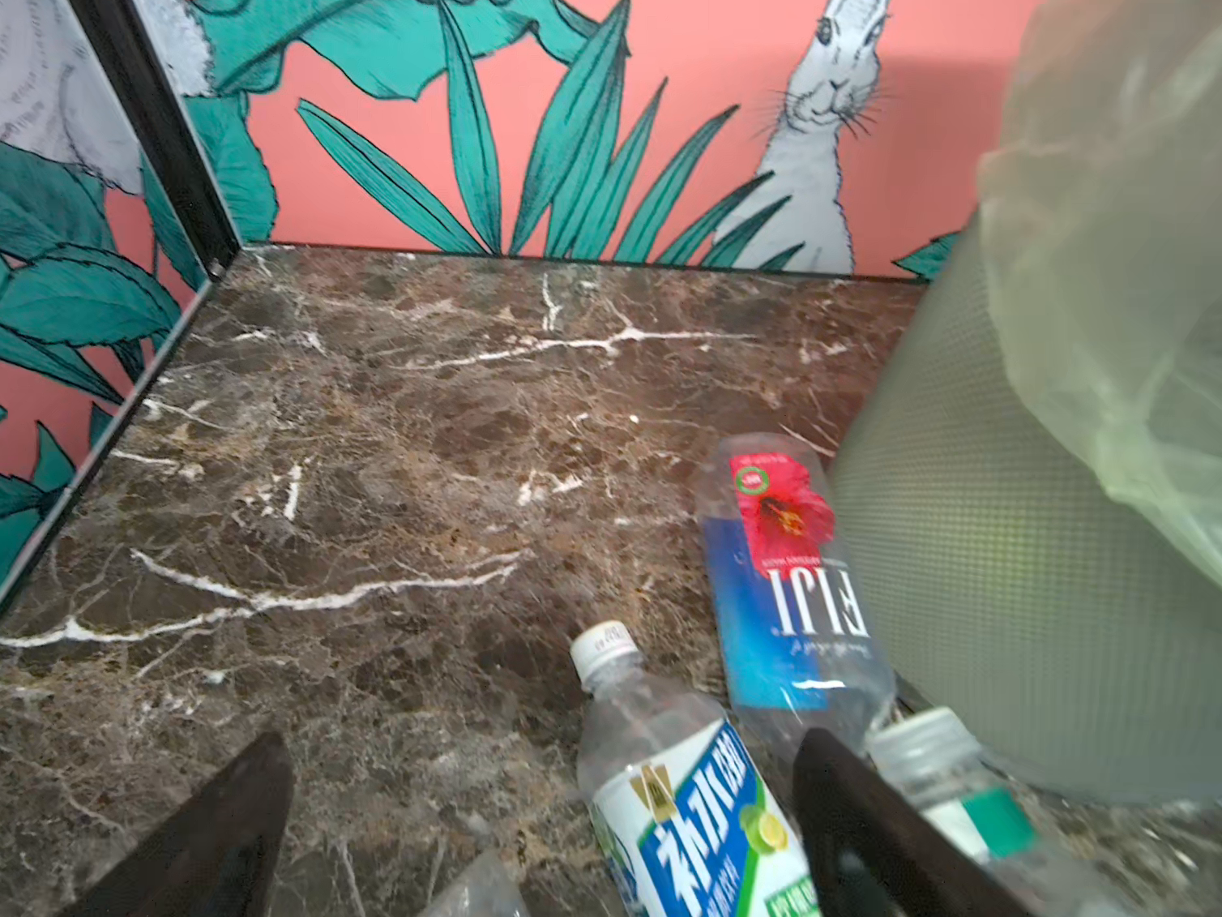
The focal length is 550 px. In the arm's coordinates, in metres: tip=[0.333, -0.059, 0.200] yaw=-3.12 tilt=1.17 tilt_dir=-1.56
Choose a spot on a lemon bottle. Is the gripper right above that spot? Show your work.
Lemon bottle: at (707, 861)
Spot straight below the gripper: (520, 872)
Error right in the image ≈ 0.065 m
Error up in the image ≈ -0.002 m
Image right, in the arm's axes = (cos(yaw), sin(yaw)) = (cos(-3.12), sin(-3.12)) = (-1.000, -0.022)
Image up, in the arm's axes = (-sin(yaw), cos(yaw)) = (0.022, -1.000)
Move = error right × image right + error up × image up = 0.065 × (-1.000, -0.022) + (-0.002) × (0.022, -1.000) = (-0.065, 0.001) m
New position = tip + move = (0.333, -0.059) + (-0.065, 0.001) = (0.268, -0.058) m
Distance to move = √((-0.065)² + 0.001²) = 0.065 m
Lined up (within 0.02 m)? 0.065 ≥ 0.02, so no
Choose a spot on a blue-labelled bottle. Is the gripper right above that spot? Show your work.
Blue-labelled bottle: at (809, 672)
Spot straight below the gripper: (520, 872)
Error right in the image ≈ 0.120 m
Error up in the image ≈ 0.058 m
Image right, in the arm's axes = (cos(yaw), sin(yaw)) = (cos(-3.12), sin(-3.12)) = (-1.000, -0.022)
Image up, in the arm's axes = (-sin(yaw), cos(yaw)) = (0.022, -1.000)
Move = error right × image right + error up × image up = 0.120 × (-1.000, -0.022) + 0.058 × (0.022, -1.000) = (-0.119, -0.061) m
New position = tip + move = (0.333, -0.059) + (-0.119, -0.061) = (0.214, -0.120) m
Distance to move = √((-0.119)² + (-0.061)²) = 0.134 m
Lined up (within 0.02 m)? 0.134 ≥ 0.02, so no
